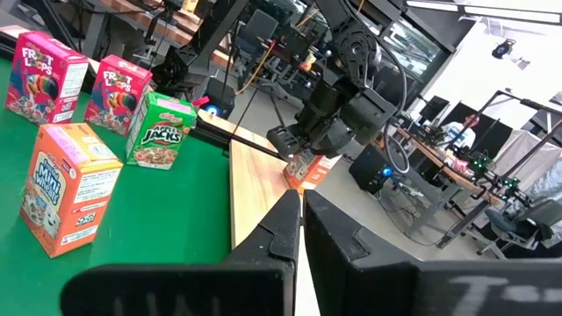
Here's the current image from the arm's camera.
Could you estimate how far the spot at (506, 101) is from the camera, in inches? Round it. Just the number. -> 130
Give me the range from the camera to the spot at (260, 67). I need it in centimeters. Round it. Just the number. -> 456
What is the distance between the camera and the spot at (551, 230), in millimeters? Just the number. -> 3092
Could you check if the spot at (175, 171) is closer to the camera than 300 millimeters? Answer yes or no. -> no
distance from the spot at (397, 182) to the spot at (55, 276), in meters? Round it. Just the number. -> 3.72
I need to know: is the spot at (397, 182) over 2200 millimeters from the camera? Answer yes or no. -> yes
